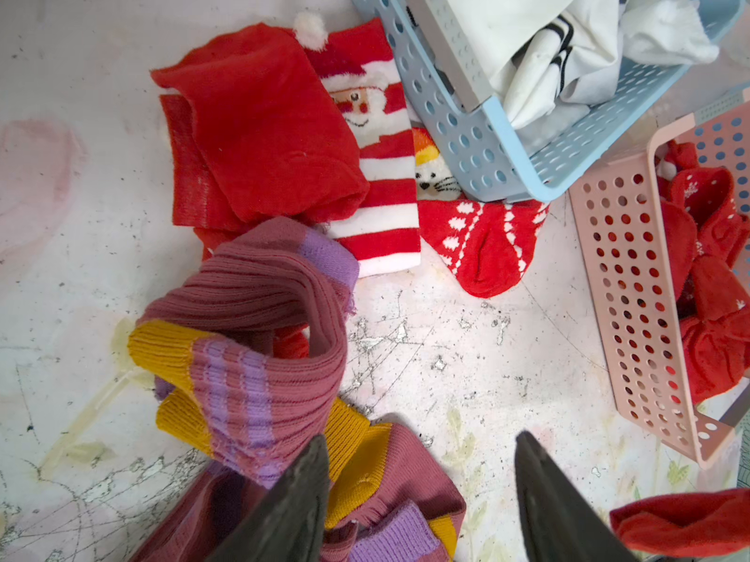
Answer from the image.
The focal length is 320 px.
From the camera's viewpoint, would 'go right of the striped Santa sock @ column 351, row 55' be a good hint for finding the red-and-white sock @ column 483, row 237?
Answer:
yes
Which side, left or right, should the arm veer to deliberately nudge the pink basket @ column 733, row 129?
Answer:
right
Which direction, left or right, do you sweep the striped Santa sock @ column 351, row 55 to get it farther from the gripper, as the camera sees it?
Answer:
left
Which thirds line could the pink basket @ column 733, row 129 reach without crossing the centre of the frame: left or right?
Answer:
right
